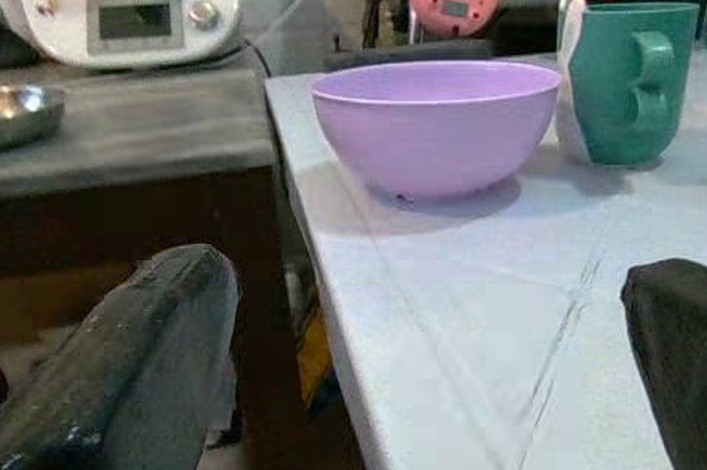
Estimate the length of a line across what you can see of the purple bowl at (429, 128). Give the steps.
Real size: about 12.2 cm
Opposite edges: (326, 135), (549, 122)
Size in pixels = sqrt((549 - 326)^2 + (135 - 122)^2) = 223 px
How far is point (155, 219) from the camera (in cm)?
51.6
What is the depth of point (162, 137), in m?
0.53
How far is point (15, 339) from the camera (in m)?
1.01
